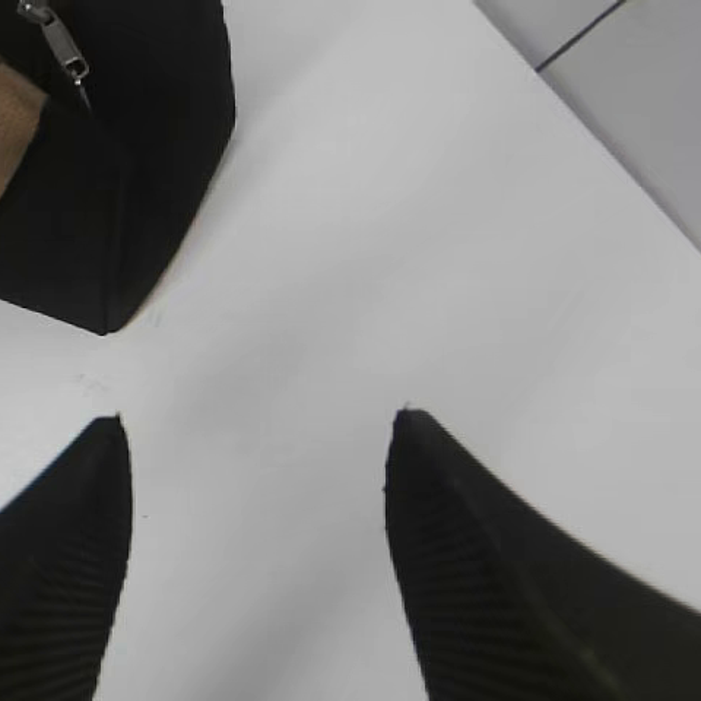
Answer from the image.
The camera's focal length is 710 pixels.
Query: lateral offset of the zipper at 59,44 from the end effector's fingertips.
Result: About 7.2 centimeters left, I think.
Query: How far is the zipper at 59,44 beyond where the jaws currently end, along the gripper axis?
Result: Around 18.7 centimeters forward.
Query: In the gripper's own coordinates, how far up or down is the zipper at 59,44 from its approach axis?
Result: It's 5.7 centimeters up.
